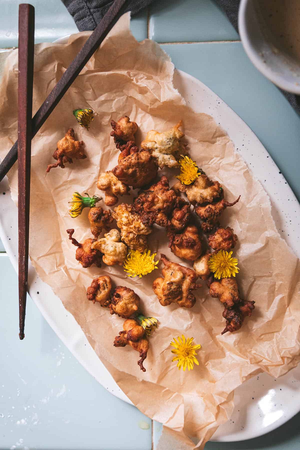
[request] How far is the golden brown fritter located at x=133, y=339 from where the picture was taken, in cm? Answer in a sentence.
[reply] From where the picture was taken, the golden brown fritter located at x=133, y=339 is about 40.0 centimeters away.
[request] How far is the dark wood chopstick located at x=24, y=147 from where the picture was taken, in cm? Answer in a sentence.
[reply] From where the picture was taken, the dark wood chopstick located at x=24, y=147 is about 39.2 centimeters away.
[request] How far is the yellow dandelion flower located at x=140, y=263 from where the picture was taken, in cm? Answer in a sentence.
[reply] From where the picture was taken, the yellow dandelion flower located at x=140, y=263 is about 40.7 centimeters away.
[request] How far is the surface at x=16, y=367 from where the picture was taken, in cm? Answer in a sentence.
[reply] From where the picture was taken, the surface at x=16, y=367 is about 46.3 centimeters away.
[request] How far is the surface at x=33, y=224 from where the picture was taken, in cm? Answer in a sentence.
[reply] From where the picture was taken, the surface at x=33, y=224 is about 41.3 centimeters away.
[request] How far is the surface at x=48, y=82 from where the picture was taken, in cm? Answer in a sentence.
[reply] From where the picture was taken, the surface at x=48, y=82 is about 40.7 centimeters away.
